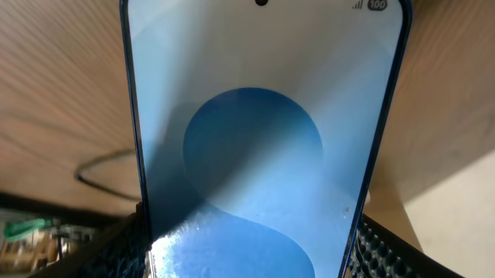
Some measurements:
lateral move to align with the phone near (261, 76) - right 0.004 m
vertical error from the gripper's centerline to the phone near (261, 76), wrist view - up 0.057 m
